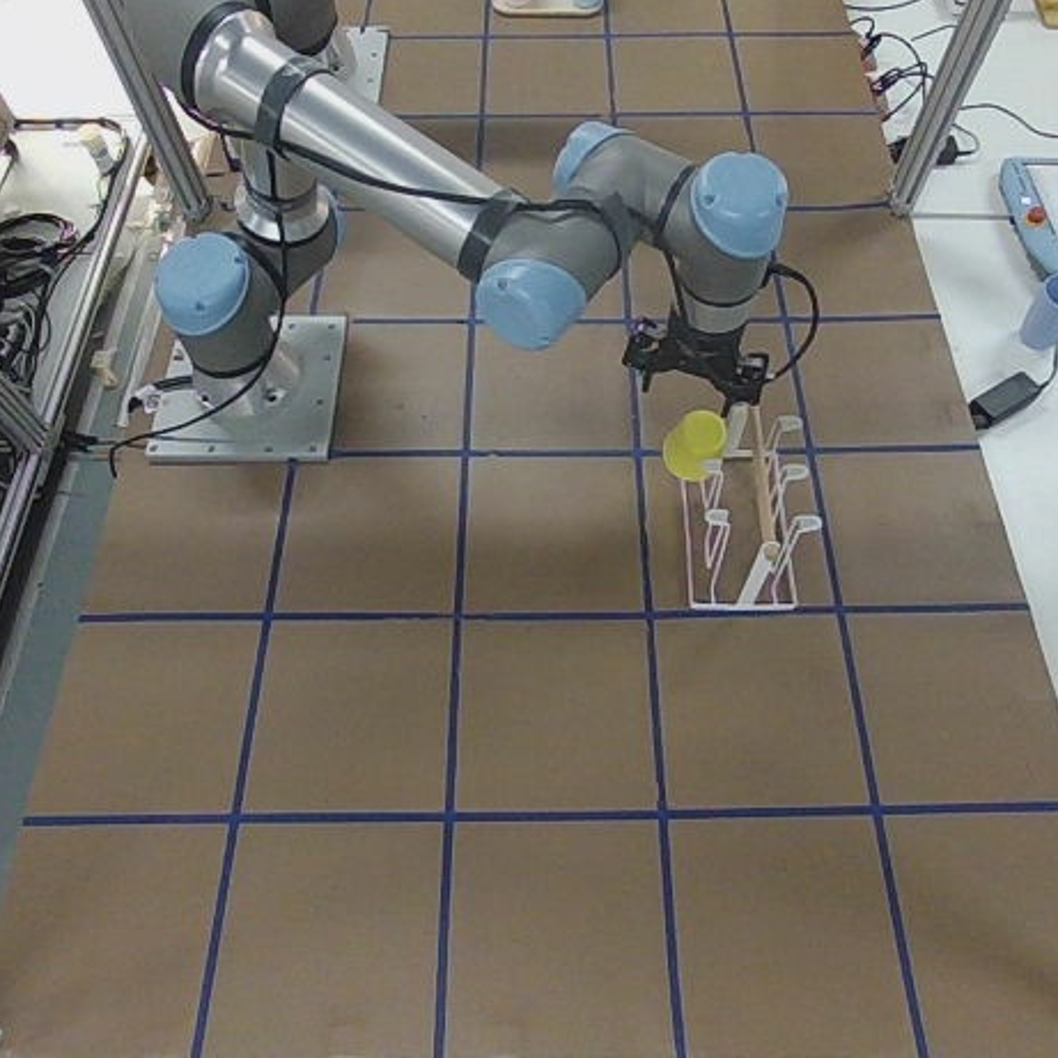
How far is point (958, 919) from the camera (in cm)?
89.1
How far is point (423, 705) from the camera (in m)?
1.007
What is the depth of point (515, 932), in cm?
88.9
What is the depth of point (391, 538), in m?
1.116
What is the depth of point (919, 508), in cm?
113.1
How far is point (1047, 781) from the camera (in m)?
0.956
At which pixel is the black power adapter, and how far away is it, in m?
(1013, 391), 1.296 m
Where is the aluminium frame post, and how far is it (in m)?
(932, 136), 1.273 m
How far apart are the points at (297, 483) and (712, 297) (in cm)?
66.5
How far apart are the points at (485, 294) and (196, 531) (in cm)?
66.2
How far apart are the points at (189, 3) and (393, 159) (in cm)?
20.0
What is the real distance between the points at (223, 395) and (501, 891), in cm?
72.3
